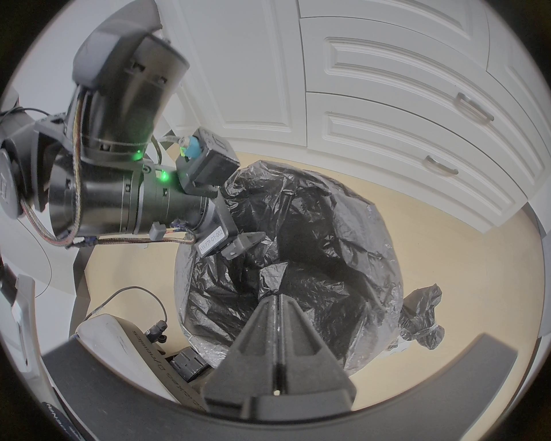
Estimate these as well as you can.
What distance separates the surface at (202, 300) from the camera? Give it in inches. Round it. About 5 in.
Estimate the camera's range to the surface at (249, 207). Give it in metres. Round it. The depth is 0.19 m.
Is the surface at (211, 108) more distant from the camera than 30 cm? Yes.
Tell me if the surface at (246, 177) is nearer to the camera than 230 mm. Yes.
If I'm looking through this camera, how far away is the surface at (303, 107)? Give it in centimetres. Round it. Close to 34 cm.
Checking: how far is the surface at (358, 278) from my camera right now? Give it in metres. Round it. 0.12 m or so.
